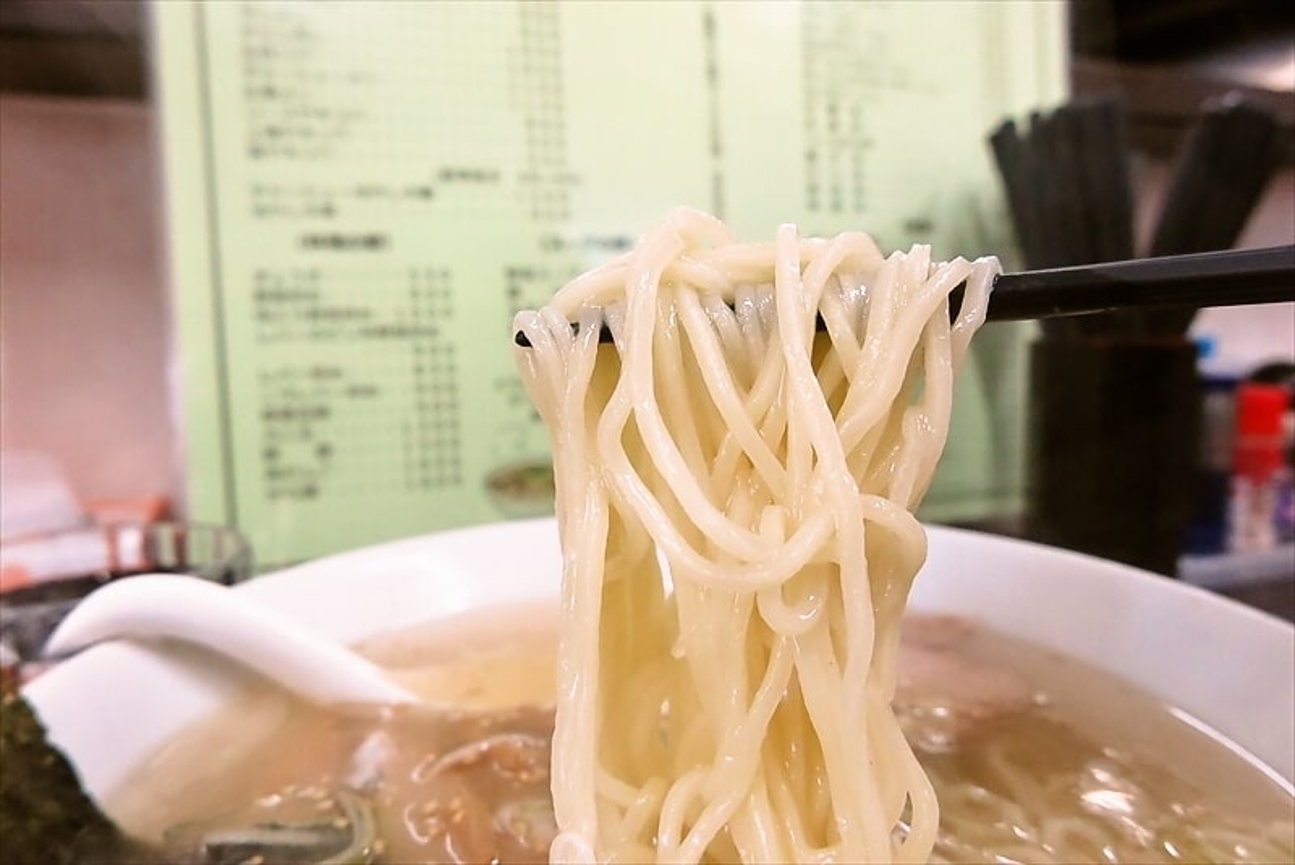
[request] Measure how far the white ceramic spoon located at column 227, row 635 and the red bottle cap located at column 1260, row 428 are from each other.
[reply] 0.453m
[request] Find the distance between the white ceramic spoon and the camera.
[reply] 0.387m
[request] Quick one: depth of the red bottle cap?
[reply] 0.577m
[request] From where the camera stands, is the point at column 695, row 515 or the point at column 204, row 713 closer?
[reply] the point at column 695, row 515
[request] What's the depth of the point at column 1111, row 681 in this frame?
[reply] 0.397m
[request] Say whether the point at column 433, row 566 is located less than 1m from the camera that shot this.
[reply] yes
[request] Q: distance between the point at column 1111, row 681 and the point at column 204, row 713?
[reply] 0.281m
